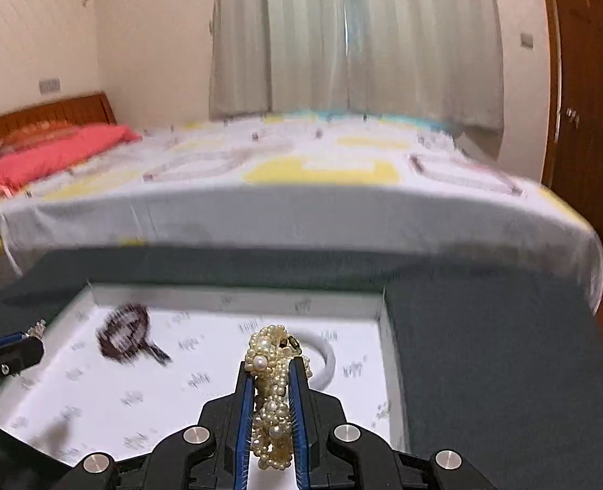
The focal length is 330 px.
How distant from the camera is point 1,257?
0.625m

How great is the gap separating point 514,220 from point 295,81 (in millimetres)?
1523

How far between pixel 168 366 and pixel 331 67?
5.566 feet

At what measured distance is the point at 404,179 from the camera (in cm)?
49.4

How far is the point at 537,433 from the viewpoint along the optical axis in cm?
17.4

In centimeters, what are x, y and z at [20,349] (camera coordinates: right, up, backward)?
(-16.3, -5.5, -13.2)

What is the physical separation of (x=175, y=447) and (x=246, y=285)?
0.251 meters

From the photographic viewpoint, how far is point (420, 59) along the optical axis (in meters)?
1.451

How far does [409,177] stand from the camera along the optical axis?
19.97 inches

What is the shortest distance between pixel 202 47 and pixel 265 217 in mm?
1754

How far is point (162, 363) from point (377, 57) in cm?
174.0

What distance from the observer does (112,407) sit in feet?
0.677

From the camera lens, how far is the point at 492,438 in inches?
7.11

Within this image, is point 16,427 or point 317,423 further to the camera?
point 16,427

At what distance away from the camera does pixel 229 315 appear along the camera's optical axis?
312 mm

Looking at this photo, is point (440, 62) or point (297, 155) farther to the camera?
point (440, 62)

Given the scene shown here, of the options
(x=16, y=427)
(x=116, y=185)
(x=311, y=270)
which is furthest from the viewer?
(x=116, y=185)

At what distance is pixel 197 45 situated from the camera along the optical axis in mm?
1675

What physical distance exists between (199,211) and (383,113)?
1434 mm

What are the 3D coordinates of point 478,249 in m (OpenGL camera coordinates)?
(0.261, 0.001, -0.435)

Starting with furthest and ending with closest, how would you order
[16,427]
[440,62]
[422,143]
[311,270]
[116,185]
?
[440,62] → [422,143] → [116,185] → [311,270] → [16,427]

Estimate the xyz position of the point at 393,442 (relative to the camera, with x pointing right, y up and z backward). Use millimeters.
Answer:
(63, -125, -179)

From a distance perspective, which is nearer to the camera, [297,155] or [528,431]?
[528,431]
